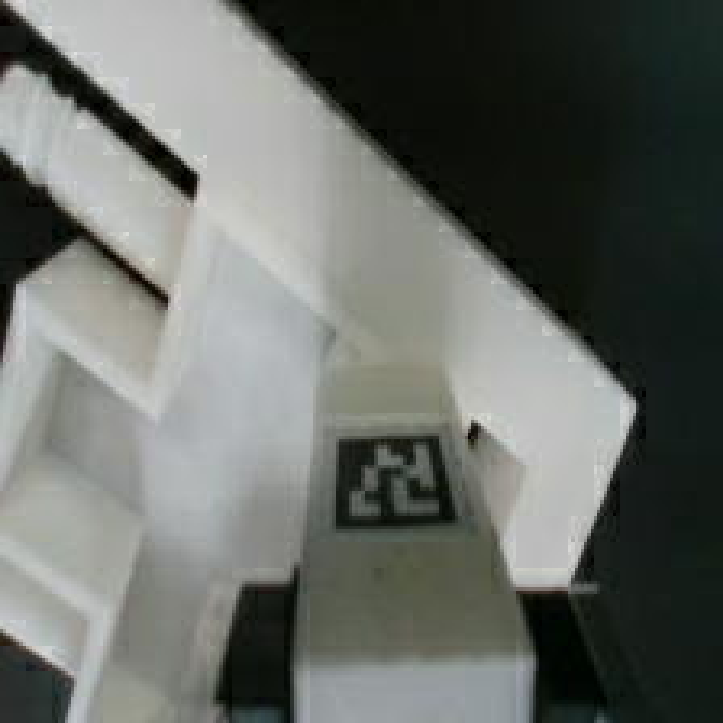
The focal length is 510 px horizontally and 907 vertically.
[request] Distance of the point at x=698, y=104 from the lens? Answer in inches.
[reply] 5.6 in
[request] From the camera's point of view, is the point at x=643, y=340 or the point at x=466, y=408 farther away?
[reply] the point at x=643, y=340
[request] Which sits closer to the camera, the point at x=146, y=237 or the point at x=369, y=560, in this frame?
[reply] the point at x=369, y=560
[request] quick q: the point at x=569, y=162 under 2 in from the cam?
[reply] no
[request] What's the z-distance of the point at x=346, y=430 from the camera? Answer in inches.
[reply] 3.6 in
